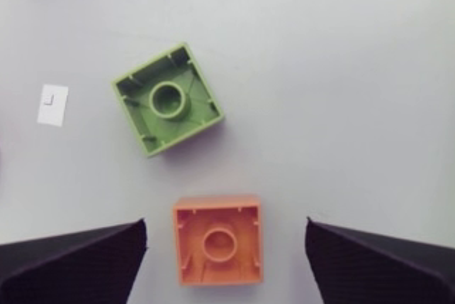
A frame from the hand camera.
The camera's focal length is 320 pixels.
Prompt: Grasp planning: width of the orange brick at (x=218, y=239)?
Response: ~3.0 cm

Prompt: Please determine how far apart the light green brick at (x=167, y=98) and the orange brick at (x=218, y=239) are.
Response: ~5.6 cm

